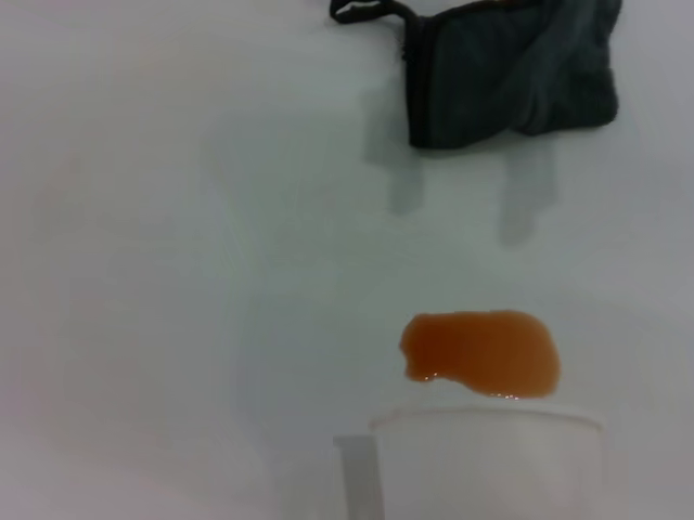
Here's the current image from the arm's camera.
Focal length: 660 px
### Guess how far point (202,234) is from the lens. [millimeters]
Estimated at 289 millimeters.

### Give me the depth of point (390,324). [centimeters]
Approximately 27.0 centimeters.

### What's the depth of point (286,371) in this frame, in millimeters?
Approximately 259 millimeters.

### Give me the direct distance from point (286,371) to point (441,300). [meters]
Straight line: 0.071 meters.

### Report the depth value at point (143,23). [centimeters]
The camera is 35.4 centimeters from point (143,23).

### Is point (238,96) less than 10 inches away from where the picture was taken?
no

